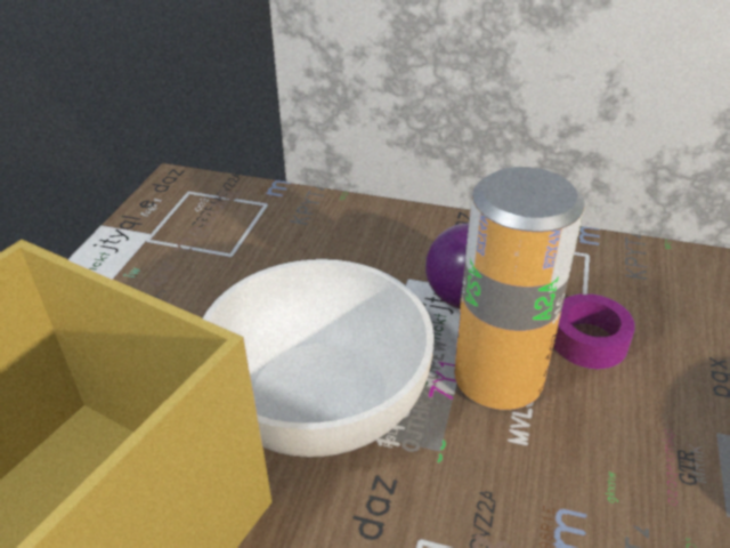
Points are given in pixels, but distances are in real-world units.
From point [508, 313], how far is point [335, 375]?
Approx. 118 mm.
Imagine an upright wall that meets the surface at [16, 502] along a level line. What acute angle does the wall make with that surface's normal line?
Approx. 0°.
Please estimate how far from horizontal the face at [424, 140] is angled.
Approx. 90°.
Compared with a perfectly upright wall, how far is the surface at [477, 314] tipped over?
Approx. 0°.
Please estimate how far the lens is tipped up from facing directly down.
Approx. 50°.
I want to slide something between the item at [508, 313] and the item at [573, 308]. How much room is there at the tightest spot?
Approx. 19 mm.
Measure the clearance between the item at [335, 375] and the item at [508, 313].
Approx. 17 mm.
